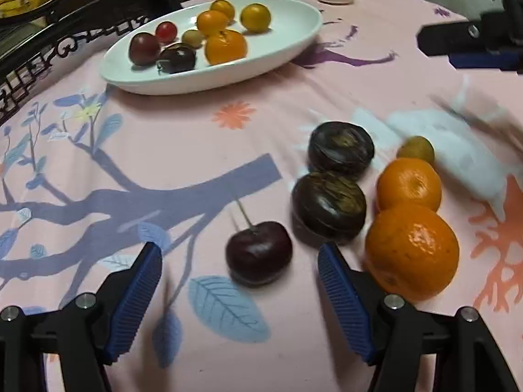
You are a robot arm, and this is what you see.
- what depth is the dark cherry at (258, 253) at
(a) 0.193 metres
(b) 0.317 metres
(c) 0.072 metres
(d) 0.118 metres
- d
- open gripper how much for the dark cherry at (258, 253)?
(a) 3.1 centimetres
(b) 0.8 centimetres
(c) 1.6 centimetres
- a
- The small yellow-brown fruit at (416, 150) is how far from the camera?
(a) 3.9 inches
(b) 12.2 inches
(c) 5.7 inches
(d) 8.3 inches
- c
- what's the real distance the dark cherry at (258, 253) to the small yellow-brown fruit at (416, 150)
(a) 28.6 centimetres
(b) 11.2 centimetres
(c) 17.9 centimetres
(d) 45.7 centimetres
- b
